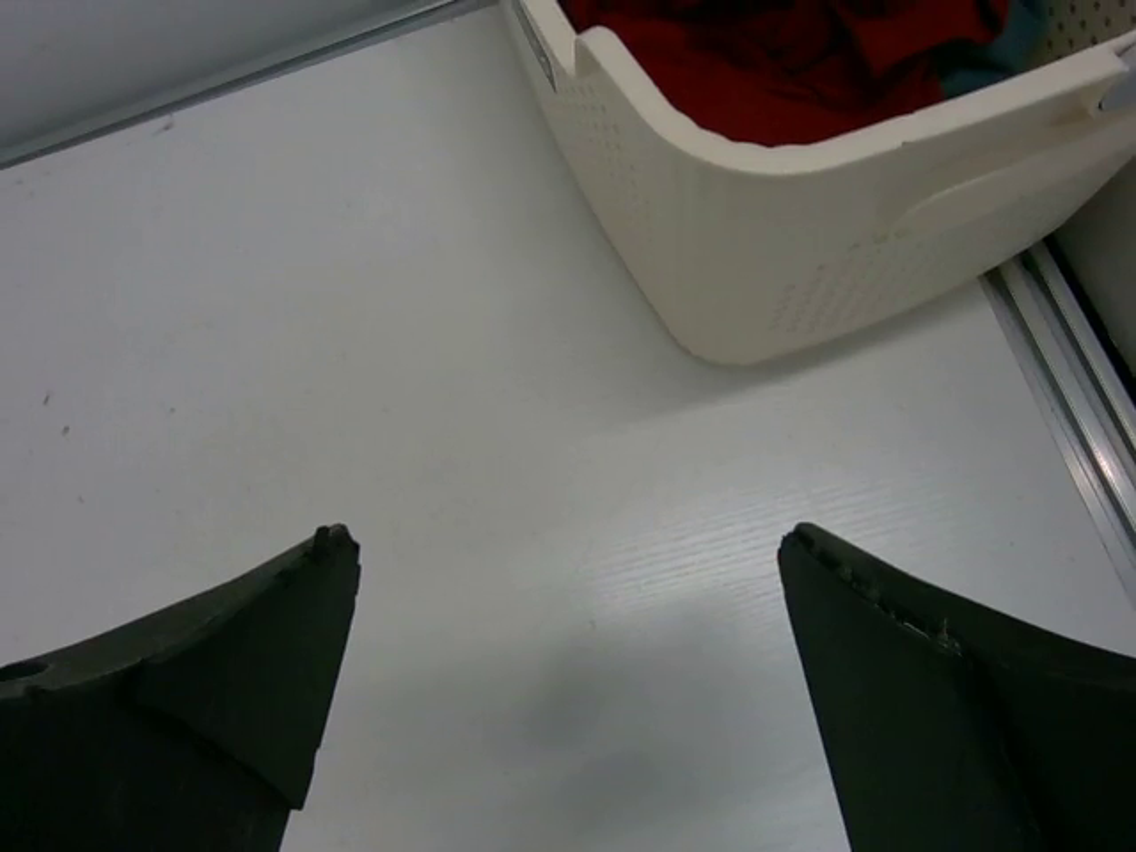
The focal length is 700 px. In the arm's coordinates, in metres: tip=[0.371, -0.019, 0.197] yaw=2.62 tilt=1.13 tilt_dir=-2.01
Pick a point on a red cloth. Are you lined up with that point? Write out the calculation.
Red cloth: pixel (767, 71)
Spot straight below the gripper: (632, 590)
Error right in the image ≈ 0.082 m
Error up in the image ≈ 0.243 m
Image right, in the arm's axes = (cos(yaw), sin(yaw)) = (cos(2.62), sin(2.62)) = (-0.867, 0.498)
Image up, in the arm's axes = (-sin(yaw), cos(yaw)) = (-0.498, -0.867)
Move = error right × image right + error up × image up = 0.082 × (-0.867, 0.498) + 0.243 × (-0.498, -0.867) = (-0.192, -0.170) m
Target = tip + move = (0.371, -0.019) + (-0.192, -0.170) = (0.179, -0.189) m
Length of the move = √((-0.192)² + (-0.170)²) = 0.256 m
Lined up (within 0.02 m)? 0.256 ≥ 0.02, so no
